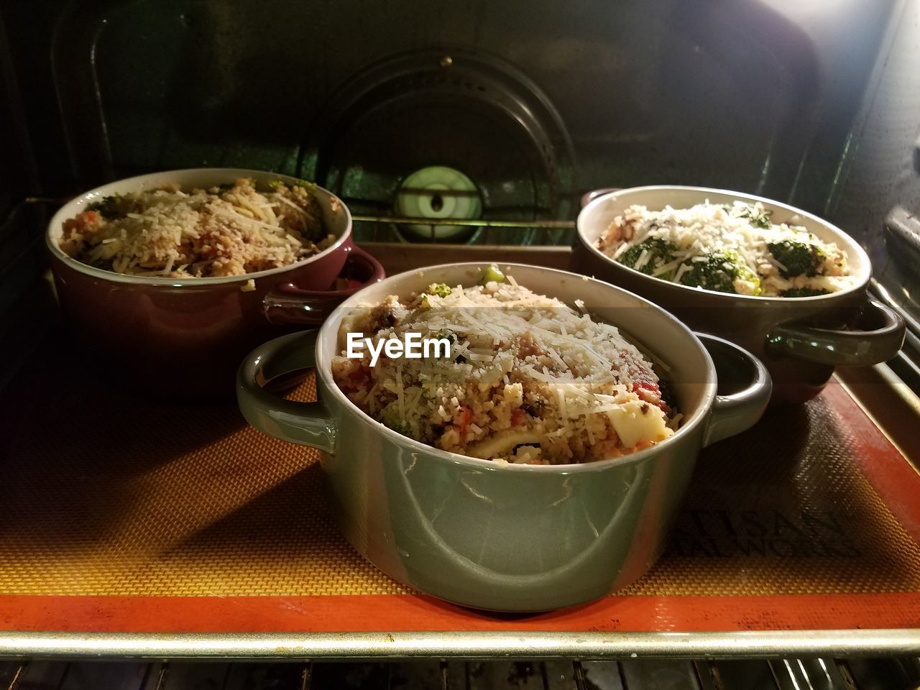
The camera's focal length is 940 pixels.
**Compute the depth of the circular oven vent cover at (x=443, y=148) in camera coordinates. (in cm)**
Approximately 56.2 centimeters

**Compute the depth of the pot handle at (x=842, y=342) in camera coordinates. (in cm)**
Approximately 42.3 centimeters

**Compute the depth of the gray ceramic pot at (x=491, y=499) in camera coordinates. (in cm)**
Approximately 33.7 centimeters

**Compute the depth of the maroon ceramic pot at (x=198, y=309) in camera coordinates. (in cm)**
Approximately 42.4 centimeters

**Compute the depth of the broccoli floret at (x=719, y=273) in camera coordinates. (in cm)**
Approximately 45.9 centimeters

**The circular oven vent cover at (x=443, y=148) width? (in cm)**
Approximately 15.6 centimeters

